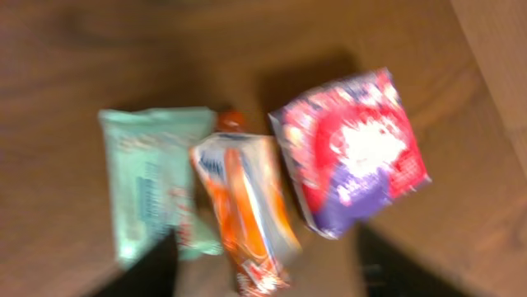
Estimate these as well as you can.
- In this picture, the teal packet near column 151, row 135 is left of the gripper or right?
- Left.
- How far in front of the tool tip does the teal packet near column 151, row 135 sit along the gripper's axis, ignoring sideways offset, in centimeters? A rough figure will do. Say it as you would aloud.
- Eleven centimetres.
